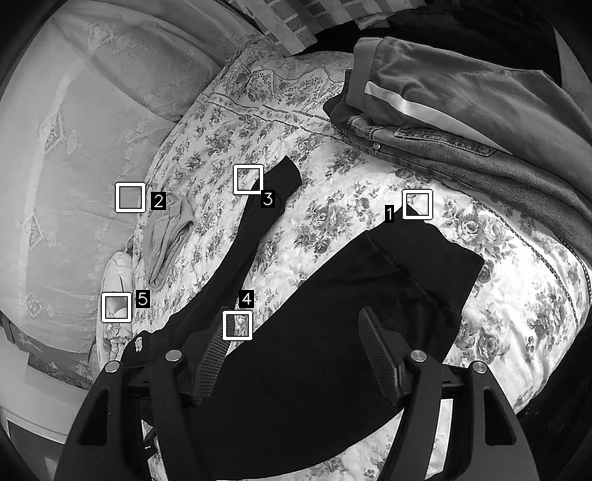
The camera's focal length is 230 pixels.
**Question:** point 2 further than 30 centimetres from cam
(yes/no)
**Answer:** yes

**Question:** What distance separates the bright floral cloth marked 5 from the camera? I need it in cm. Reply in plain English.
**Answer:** The bright floral cloth marked 5 sits 58.8 centimetres from the camera.

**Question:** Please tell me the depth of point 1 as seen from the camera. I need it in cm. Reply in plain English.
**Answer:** The range from the camera to point 1 is 18.5 centimetres.

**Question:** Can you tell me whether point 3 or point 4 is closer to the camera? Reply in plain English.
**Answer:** For point 3 versus point 4, closer to the camera is point 4.

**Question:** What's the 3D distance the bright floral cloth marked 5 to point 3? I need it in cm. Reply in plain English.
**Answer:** A straight line from the bright floral cloth marked 5 to point 3 would be 64.7 centimetres long.

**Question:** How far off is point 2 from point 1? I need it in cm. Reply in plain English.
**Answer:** The straight-line distance between point 1 and point 2 is 89.6 centimetres.

